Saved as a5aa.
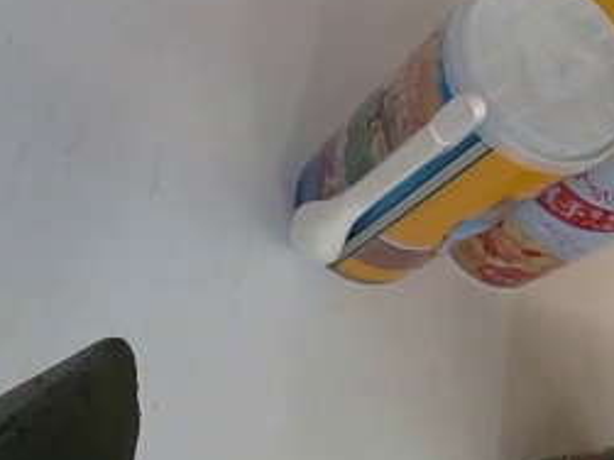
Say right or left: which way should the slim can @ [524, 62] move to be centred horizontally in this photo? left
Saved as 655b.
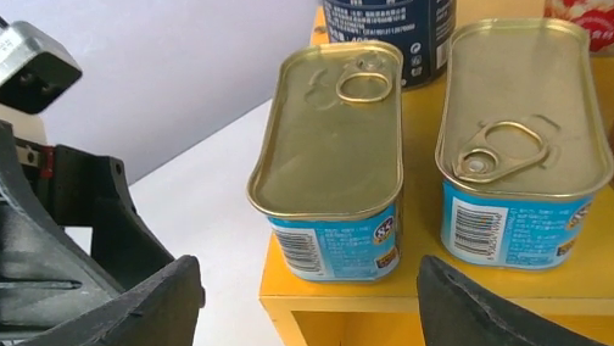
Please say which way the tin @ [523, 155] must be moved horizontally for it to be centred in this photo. left
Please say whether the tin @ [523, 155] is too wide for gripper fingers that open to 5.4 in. No.
